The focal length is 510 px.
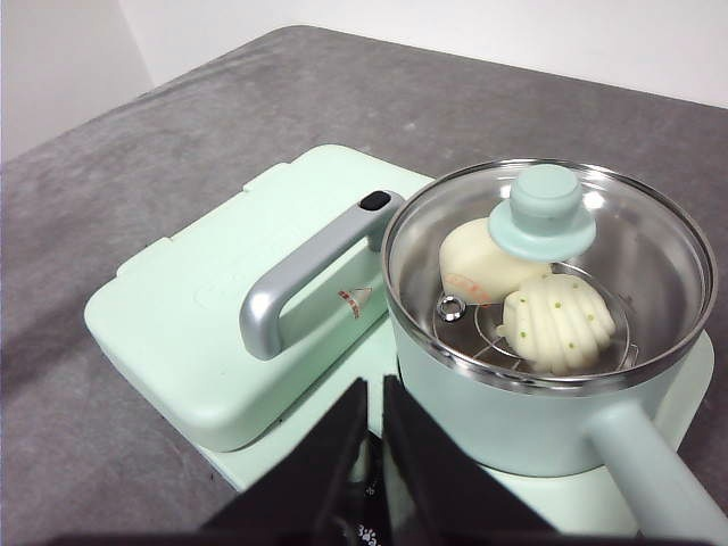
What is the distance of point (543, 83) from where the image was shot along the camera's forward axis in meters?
0.695

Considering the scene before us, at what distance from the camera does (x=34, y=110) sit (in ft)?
4.110

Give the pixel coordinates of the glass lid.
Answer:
(544, 212)

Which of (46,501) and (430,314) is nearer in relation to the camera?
(430,314)

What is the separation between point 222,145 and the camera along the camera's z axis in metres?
0.673

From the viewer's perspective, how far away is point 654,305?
0.266m

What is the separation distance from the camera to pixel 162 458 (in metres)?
0.360

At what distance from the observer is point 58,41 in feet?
4.053

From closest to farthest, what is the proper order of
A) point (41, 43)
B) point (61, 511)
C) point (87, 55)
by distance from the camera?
point (61, 511)
point (41, 43)
point (87, 55)

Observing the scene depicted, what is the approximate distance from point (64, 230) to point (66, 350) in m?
0.190

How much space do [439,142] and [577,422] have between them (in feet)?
1.486

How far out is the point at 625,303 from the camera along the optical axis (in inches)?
11.11

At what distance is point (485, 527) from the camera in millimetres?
67

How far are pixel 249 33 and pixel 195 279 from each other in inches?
36.92

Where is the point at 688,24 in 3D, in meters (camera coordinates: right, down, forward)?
(0.351, -0.275, 0.569)

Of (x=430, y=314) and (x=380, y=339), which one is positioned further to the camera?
(x=380, y=339)

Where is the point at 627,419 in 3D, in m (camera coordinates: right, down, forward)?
(0.107, 0.062, 0.217)

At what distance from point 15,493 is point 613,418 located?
383mm
